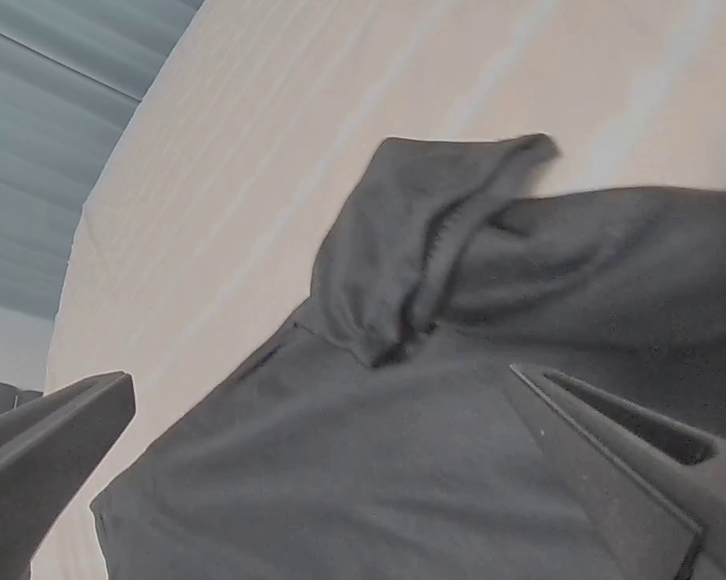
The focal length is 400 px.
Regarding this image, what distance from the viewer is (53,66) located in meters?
1.021

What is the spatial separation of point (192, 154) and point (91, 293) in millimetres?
418

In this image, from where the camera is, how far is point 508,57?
0.176 m

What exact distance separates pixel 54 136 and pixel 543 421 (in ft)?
5.879

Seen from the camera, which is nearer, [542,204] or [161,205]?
[542,204]

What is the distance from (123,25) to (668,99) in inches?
59.25

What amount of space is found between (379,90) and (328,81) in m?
0.067

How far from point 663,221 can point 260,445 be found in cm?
23.1

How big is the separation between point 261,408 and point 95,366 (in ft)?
1.465

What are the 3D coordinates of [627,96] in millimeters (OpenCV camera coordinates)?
(107, -68, 134)

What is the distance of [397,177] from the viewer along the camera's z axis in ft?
0.598

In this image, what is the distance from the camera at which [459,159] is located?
16.7cm

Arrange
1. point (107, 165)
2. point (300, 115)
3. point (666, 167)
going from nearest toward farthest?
point (666, 167) → point (300, 115) → point (107, 165)

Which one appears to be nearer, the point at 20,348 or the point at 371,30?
the point at 371,30

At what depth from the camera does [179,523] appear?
283 mm

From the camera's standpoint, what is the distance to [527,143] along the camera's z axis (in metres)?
0.156

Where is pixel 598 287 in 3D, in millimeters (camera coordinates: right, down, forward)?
(81, 3, 135)

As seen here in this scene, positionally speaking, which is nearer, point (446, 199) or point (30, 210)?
point (446, 199)

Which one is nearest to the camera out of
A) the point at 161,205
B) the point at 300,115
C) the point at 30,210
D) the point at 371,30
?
the point at 371,30

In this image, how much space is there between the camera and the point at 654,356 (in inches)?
4.82

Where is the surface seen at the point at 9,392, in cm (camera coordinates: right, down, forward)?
(-187.3, 69.6, 177.6)

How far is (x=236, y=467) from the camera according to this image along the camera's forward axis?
0.833 ft

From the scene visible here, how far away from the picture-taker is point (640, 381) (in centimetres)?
12.4
